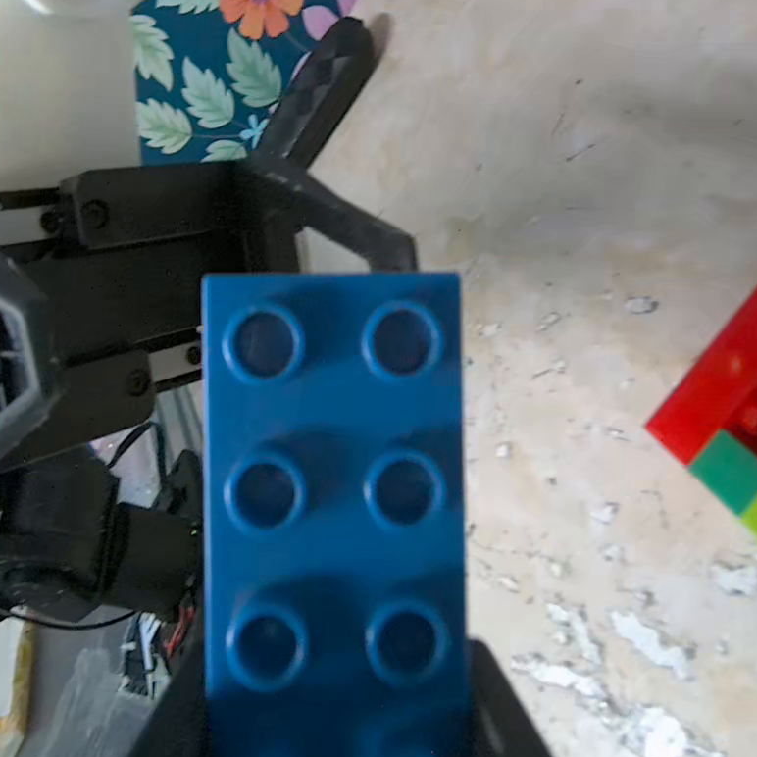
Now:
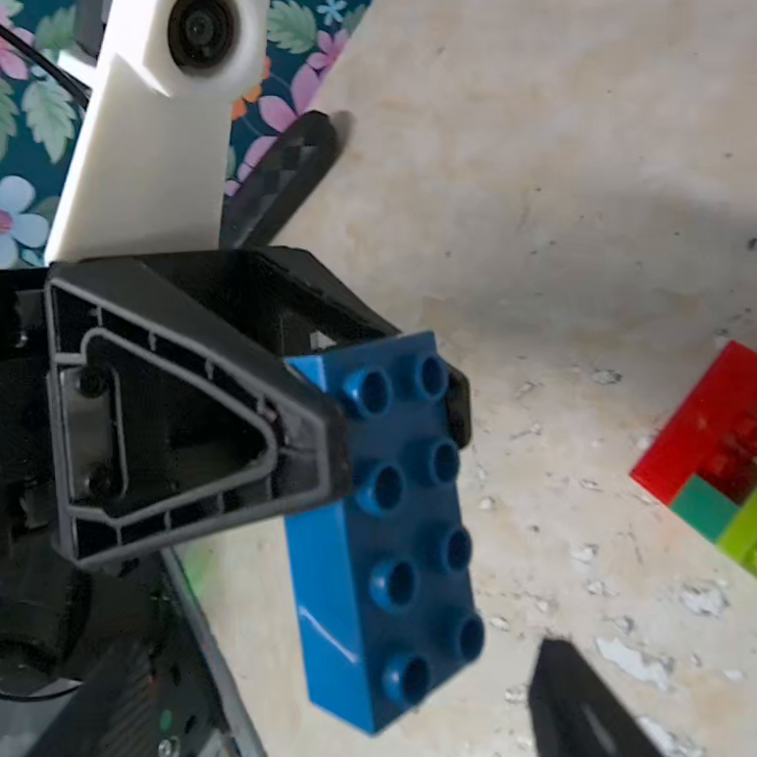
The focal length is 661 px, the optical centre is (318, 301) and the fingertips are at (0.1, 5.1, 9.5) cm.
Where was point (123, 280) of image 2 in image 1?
out of view
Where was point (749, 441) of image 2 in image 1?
out of view
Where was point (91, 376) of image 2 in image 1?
out of view
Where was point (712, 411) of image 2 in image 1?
[750, 350]
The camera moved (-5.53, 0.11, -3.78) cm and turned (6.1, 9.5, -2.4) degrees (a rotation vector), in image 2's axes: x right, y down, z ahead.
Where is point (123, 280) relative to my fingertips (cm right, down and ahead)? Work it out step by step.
Match in image 1: out of view, so can't triangulate
Depth by eye ≈ 13.6 cm
Right of the camera = (x - centre x) · depth / focal length = (123 - 318) · 13.6 / 661 = -4.0 cm
Down from the camera = (y - centre y) · depth / focal length = (280 - 301) · 13.6 / 661 = -0.4 cm
Offset = (right, down, depth) - fingertips = (-4.0, -0.4, 13.6) - (0.1, 5.1, 9.5) = (-4.1, -5.5, 4.1) cm
Would the fingertips close on that exact spot? no
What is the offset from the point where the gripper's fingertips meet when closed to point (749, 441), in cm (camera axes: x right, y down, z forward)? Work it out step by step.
Match in image 1: out of view, so can't triangulate
Depth by eye ≈ 24.3 cm
Right of the camera ≈ 15.8 cm
Down from the camera ≈ 4.9 cm
Offset = (right, down, depth) - fingertips = (15.8, 4.9, 24.3) - (0.1, 5.1, 9.5) = (15.7, -0.2, 14.8) cm
Would the fingertips close on that exact spot? no
